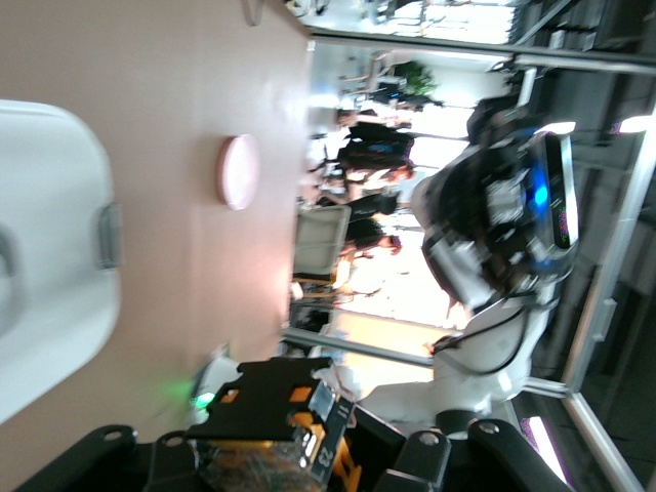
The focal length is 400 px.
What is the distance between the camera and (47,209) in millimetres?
346

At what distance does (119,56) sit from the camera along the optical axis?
1.826 ft

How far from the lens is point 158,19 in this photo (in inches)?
24.52

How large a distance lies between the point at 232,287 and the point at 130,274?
441 millimetres

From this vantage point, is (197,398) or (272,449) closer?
(272,449)

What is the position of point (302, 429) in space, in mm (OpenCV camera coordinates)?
(-7, 42, 92)

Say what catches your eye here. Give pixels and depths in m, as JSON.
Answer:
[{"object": "switch", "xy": [281, 451], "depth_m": 0.088}]

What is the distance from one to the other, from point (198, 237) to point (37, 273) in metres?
0.517

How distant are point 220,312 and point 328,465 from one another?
1004 mm

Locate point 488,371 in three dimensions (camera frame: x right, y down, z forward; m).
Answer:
(0.185, 0.142, 0.464)

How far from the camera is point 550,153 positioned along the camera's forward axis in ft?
0.898

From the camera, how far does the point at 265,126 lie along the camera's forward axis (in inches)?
45.16

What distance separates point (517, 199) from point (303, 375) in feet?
0.769

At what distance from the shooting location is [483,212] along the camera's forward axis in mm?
298

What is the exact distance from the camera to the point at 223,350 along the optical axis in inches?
43.43

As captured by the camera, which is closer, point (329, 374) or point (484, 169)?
point (329, 374)

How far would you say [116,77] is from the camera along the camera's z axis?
55.6 cm

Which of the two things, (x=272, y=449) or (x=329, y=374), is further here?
(x=329, y=374)
